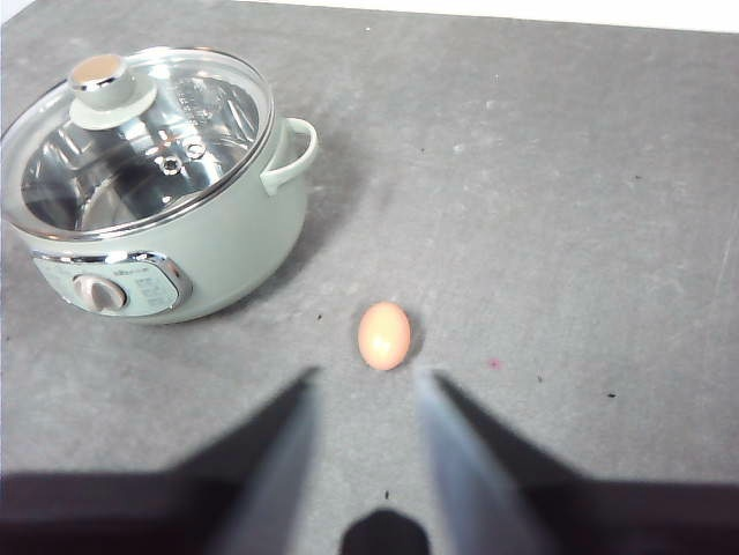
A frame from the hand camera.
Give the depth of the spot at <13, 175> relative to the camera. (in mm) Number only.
422
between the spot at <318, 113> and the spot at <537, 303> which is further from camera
spot at <318, 113>
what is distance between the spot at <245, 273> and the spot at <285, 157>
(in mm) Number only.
103
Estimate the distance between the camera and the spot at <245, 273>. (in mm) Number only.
440
